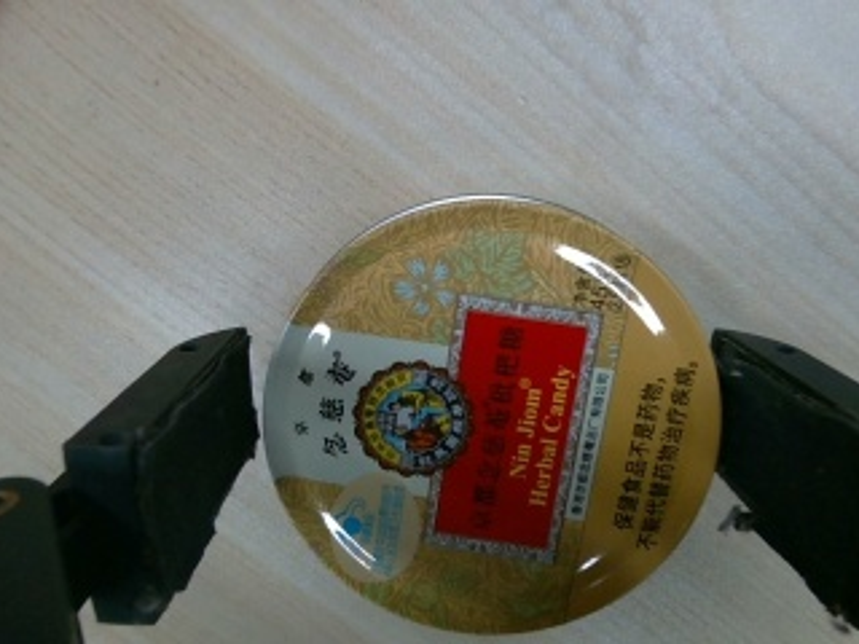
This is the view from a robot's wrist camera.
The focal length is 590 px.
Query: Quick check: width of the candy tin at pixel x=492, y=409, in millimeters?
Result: 64 mm
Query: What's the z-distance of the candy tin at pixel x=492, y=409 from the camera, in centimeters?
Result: 8.8 cm
